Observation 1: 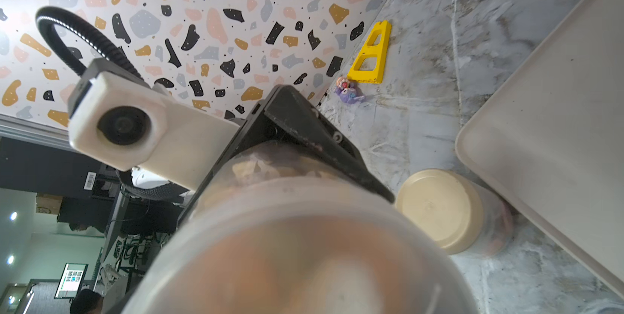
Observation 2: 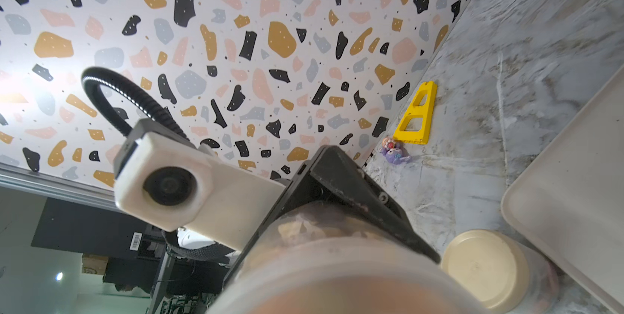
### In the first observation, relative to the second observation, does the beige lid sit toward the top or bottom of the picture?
top

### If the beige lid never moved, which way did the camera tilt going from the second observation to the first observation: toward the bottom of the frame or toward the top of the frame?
toward the bottom of the frame

